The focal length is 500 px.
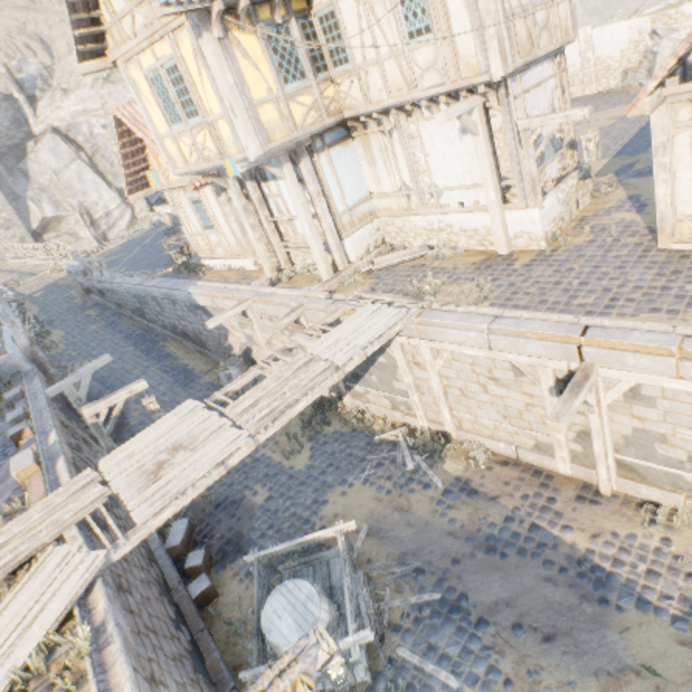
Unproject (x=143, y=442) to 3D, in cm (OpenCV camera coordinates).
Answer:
(-374, 177, 977)

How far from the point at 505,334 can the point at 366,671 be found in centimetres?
583

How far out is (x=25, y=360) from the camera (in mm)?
16446

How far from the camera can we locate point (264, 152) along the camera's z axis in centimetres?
1126

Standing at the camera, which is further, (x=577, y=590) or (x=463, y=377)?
(x=463, y=377)

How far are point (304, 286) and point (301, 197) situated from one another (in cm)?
284

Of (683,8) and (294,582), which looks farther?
(683,8)

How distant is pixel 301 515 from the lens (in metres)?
11.8

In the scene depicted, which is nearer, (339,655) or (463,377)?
(339,655)

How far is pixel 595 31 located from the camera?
23382mm

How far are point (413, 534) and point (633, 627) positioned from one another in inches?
160

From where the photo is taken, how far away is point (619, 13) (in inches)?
987

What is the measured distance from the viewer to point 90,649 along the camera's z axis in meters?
6.47

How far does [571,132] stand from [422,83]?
4521mm

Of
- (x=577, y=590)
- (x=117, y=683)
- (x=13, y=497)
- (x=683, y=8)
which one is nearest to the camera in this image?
(x=117, y=683)

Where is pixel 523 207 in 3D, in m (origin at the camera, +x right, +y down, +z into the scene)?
(4.24, -3.31, 11.28)

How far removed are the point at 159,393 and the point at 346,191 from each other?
34.6 ft

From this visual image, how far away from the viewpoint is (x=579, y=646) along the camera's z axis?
24.6ft

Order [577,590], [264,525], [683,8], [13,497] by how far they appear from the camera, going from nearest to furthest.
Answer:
[577,590] → [13,497] → [264,525] → [683,8]

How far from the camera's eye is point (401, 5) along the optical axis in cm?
991

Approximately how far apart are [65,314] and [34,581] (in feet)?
70.3

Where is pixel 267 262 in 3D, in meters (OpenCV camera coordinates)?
(-2.38, -2.64, 15.57)

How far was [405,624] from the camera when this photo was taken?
8.77 metres
